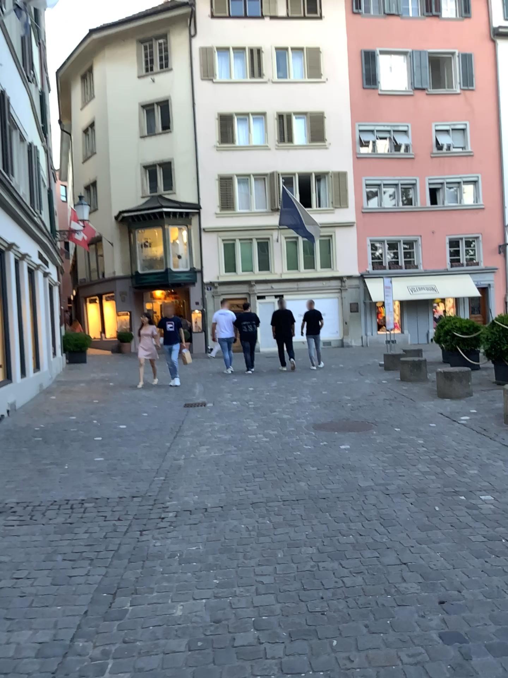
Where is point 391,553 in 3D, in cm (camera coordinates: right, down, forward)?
(73, 116, 296)

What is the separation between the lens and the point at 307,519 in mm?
3541

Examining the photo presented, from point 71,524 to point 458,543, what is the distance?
239 cm

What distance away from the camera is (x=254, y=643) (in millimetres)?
2242

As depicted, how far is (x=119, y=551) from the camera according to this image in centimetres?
324

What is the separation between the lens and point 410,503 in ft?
12.2

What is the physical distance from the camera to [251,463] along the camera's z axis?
193 inches

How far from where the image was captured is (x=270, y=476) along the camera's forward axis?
4500 millimetres

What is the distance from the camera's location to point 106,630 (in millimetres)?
2424

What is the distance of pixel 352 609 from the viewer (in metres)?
2.44

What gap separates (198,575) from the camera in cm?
287

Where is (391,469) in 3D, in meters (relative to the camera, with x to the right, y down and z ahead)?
(1.10, 1.09, 4.48)

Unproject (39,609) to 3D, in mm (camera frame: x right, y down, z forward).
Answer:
(-990, 1287, 2621)

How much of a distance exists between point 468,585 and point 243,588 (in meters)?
1.04
